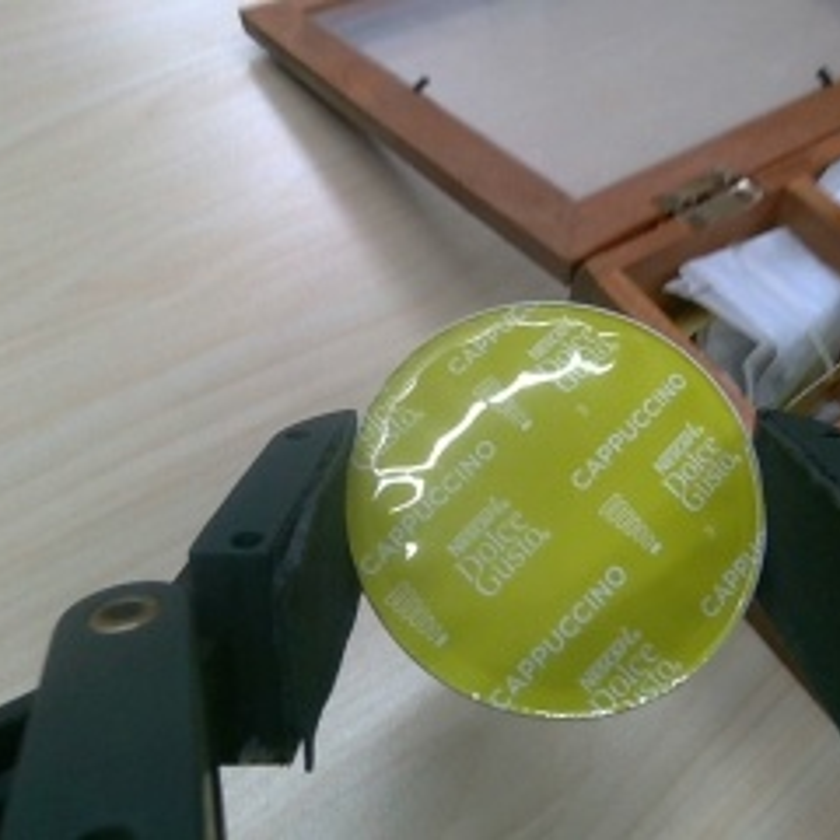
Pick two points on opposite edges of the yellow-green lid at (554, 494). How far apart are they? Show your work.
Actual span: about 4.9 cm
Edges: (554, 306), (554, 715)
Span in pixels = 715 - 306 = 409 px
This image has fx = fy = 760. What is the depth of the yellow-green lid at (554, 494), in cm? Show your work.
Distance = focal length * actual span / span in pixels = 760 * 4.9 / 409 = 9.1 cm
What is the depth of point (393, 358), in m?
0.22
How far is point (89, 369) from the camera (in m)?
0.21
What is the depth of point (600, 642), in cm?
8.6
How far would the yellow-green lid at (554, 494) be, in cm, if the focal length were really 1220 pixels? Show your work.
Distance = focal length * actual span / span in pixels = 1220 * 4.9 / 409 = 14.6 cm
